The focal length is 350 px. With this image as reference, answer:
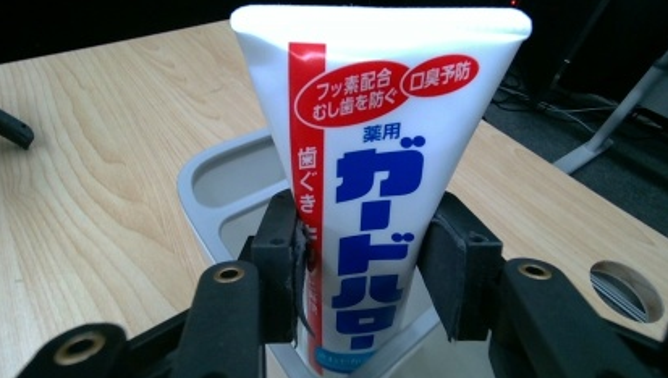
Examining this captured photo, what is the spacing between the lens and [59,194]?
27.5 centimetres

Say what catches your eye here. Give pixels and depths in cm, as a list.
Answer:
- toothpaste tube (371, 196): 7.6 cm

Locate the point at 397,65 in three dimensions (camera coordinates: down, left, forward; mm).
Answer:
(-21, -11, 60)

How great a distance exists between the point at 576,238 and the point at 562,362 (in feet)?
1.012

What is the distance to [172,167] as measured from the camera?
1.004ft

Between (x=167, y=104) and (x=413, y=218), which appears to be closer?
(x=413, y=218)

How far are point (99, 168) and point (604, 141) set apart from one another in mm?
1784

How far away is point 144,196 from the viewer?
28.2cm

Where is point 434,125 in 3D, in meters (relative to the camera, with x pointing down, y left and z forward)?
(-0.012, -0.019, 0.068)

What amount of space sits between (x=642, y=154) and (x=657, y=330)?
1787 mm

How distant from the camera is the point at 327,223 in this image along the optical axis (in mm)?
79

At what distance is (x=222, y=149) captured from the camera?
162 millimetres

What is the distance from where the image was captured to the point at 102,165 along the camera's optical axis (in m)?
0.299

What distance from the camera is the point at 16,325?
0.208 m

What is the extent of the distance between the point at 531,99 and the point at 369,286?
6.652 ft

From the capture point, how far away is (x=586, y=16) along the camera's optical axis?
5.221 feet

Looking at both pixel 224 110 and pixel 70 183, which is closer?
pixel 70 183

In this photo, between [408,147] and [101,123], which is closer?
[408,147]
